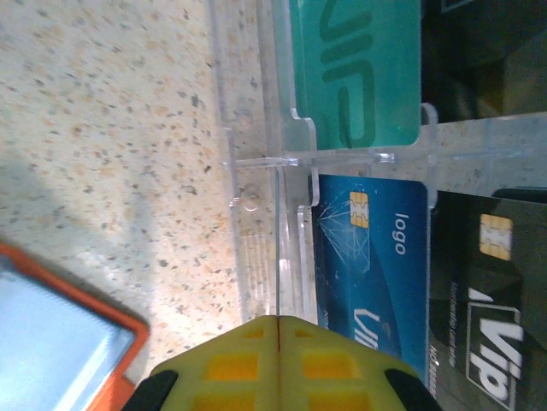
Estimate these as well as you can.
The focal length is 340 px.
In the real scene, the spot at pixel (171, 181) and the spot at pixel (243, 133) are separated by 3.8 cm, point to point.
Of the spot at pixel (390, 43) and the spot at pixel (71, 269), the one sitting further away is the spot at pixel (71, 269).
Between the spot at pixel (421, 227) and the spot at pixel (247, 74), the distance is 9.8 cm.
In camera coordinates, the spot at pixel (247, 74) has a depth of 14.3 cm.
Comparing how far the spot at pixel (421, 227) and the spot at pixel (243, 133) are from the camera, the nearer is the spot at pixel (421, 227).
